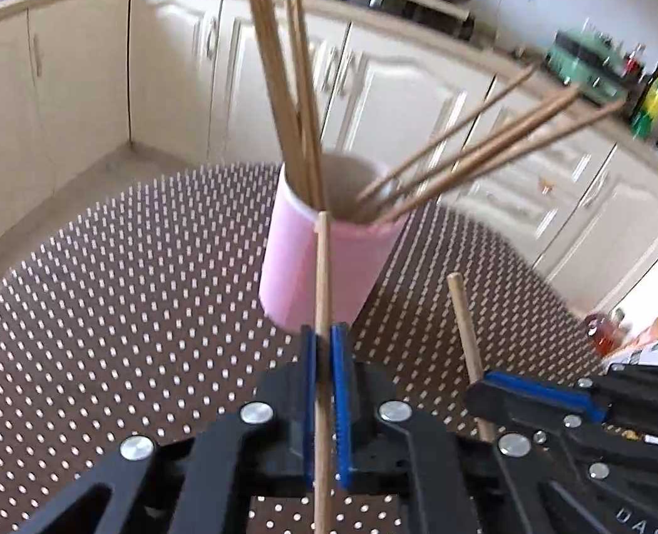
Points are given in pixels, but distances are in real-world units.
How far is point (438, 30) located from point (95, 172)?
4.173ft

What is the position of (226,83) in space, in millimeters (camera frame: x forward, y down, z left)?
(1058, -561, 315)

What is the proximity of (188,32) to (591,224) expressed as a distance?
1.356 meters

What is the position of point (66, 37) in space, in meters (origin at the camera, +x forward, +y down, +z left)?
(0.794, -0.671, 0.784)

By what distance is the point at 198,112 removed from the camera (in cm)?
116.5

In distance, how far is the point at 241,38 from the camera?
3.098 feet

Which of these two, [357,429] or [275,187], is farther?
[275,187]

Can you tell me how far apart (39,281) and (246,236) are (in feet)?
0.578

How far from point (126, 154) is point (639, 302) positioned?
6.434 ft

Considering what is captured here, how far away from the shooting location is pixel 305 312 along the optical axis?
24.8cm

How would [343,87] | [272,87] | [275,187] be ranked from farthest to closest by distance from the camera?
1. [343,87]
2. [275,187]
3. [272,87]

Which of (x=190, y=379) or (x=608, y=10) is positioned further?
(x=608, y=10)

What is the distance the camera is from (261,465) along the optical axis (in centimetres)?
6.7

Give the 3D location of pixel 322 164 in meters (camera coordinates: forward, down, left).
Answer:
(0.236, -0.065, 0.004)

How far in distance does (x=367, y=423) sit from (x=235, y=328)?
0.197 meters

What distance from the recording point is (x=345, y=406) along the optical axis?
0.255 feet

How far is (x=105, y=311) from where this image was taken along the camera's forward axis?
23.4 centimetres

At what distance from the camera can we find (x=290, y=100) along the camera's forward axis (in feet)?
0.666

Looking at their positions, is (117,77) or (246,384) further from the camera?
(117,77)

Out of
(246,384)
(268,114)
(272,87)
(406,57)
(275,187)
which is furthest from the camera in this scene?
(268,114)

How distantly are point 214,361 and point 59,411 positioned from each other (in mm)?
109

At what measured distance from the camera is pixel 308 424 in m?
0.077

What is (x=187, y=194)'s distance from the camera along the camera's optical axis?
13.05 inches
